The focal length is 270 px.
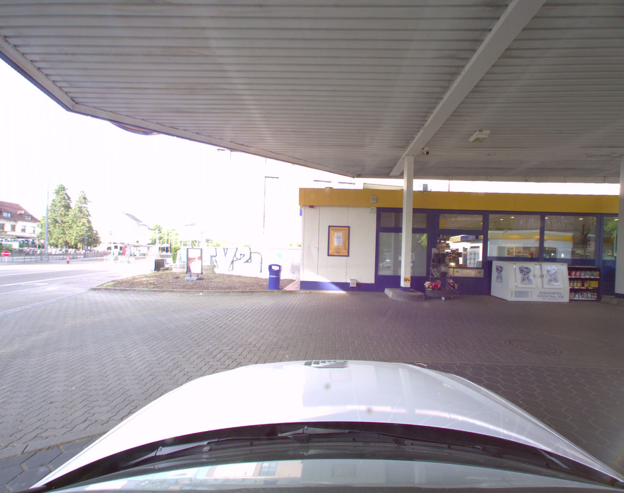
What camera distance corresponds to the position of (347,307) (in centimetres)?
698

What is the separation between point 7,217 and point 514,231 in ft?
330

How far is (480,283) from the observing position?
8.96 metres

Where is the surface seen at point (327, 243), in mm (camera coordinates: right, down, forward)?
(573, -97, 9364)

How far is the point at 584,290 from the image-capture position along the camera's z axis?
27.3ft

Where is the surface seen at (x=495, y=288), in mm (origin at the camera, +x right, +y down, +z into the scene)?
(6136, 1402, 8647)

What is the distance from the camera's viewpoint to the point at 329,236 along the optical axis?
9.37 m

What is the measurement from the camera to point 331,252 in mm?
9326

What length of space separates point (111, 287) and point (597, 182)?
66.1 ft

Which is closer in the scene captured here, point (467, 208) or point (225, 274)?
point (467, 208)

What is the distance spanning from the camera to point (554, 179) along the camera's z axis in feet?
33.8

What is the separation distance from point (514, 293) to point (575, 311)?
1469 millimetres

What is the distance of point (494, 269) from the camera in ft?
28.7

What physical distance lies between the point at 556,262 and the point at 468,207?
10.0 ft

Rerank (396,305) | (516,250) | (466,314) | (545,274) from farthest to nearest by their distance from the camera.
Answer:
(516,250)
(545,274)
(396,305)
(466,314)

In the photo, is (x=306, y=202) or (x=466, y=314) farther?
(x=306, y=202)

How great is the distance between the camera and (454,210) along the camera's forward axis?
9.09m

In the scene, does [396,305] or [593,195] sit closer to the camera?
[396,305]

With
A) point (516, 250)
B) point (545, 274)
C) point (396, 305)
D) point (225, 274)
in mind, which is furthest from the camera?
point (225, 274)

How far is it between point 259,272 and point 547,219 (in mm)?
13843

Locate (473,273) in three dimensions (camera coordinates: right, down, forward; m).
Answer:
(5.57, 0.92, 8.95)

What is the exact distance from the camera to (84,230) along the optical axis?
65567mm

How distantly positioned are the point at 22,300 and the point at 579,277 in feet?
62.3
